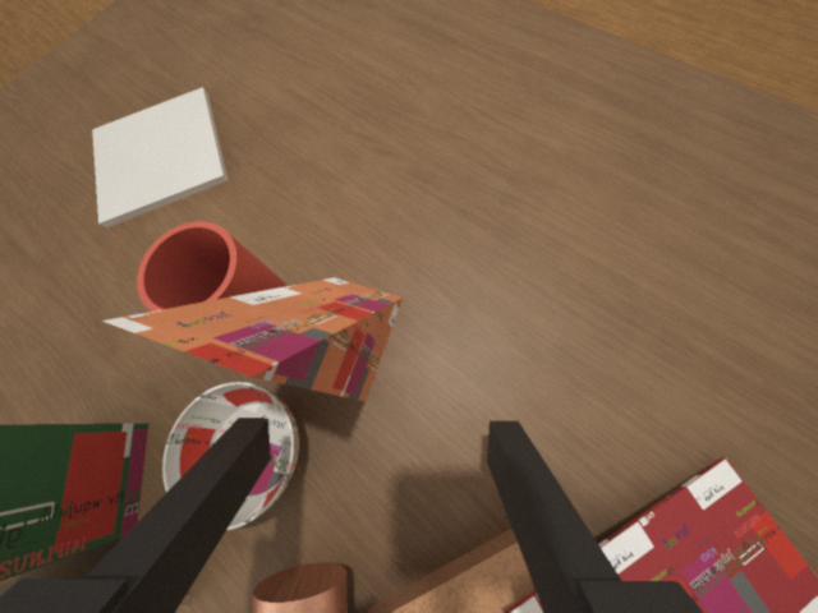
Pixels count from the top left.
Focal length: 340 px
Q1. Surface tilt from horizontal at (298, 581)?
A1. Roughly 90°

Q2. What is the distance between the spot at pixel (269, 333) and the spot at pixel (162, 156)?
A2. Roughly 26.5 centimeters

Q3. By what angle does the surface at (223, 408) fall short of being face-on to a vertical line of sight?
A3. Roughly 63°

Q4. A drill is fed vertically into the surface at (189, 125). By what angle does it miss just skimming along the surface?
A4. Roughly 90°

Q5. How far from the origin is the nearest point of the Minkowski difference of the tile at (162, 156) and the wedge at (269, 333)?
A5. Roughly 13.0 centimeters

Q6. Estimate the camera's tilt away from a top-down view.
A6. Roughly 19°

